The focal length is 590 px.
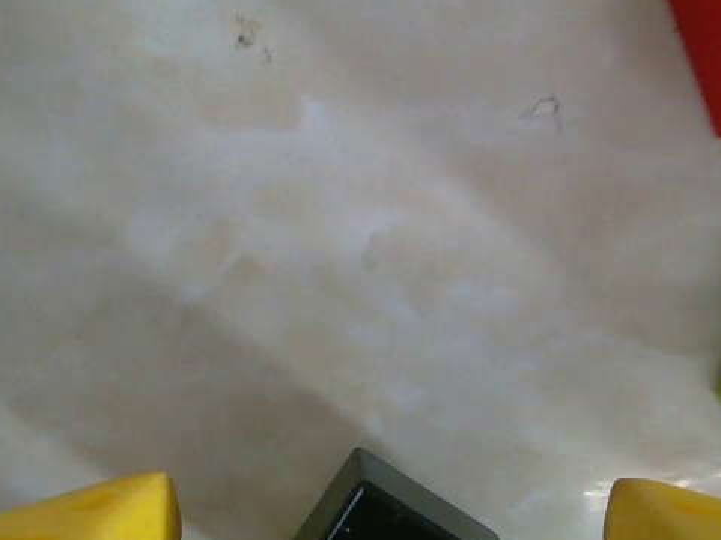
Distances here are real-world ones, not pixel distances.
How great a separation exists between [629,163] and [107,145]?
98 millimetres

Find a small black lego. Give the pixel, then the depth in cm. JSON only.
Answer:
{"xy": [368, 534], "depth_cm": 8.8}

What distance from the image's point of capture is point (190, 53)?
4.33 inches

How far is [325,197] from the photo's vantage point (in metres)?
0.111

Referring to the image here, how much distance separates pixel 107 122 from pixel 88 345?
0.040 m

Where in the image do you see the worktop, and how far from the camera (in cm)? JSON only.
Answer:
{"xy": [292, 226], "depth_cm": 11.0}

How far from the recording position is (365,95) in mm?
111

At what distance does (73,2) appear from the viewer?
0.109m

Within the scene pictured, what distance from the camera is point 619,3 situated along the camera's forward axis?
114 mm

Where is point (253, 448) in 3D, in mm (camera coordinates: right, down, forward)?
(-20, 33, 109)

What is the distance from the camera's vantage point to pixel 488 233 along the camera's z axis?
112 mm

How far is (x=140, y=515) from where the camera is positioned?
0.081 meters

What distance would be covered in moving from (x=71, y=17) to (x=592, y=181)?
10.1 cm

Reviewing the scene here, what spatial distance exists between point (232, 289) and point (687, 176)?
0.090 metres

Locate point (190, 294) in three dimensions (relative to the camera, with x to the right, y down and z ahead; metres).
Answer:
(-0.031, 0.004, 0.109)

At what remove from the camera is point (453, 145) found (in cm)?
11.2
